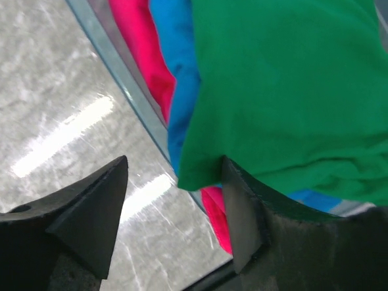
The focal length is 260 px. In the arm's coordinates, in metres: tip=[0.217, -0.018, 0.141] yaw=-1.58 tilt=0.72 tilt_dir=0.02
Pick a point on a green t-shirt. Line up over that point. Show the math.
Green t-shirt: pixel (282, 74)
Spot straight below the gripper: (175, 157)
Error right in the image ≈ 0.064 m
Error up in the image ≈ 0.051 m
Image right, in the arm's axes = (cos(yaw), sin(yaw)) = (cos(-1.58), sin(-1.58)) = (-0.009, -1.000)
Image up, in the arm's axes = (-sin(yaw), cos(yaw)) = (1.000, -0.009)
Move = error right · image right + error up · image up = 0.064 · (-0.009, -1.000) + 0.051 · (1.000, -0.009) = (0.050, -0.064) m
New position = tip + move = (0.217, -0.018) + (0.050, -0.064) = (0.267, -0.082) m
Distance to move = √(0.050² + (-0.064)²) = 0.081 m
Already lined up (within 0.02 m)? 0.081 ≥ 0.02, so no
